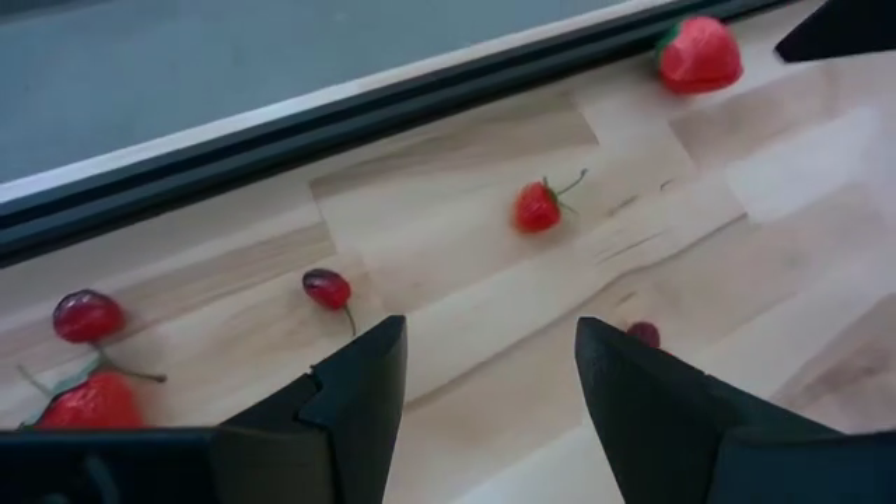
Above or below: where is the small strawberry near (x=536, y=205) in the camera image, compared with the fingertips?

Above

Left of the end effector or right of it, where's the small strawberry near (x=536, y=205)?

right

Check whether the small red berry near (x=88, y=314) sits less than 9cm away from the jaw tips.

No

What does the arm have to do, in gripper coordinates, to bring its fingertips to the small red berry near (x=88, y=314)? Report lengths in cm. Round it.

17 left, then 3 down, then 7 forward

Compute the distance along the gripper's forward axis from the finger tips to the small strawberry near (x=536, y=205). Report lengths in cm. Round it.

14

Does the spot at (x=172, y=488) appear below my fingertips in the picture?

Yes

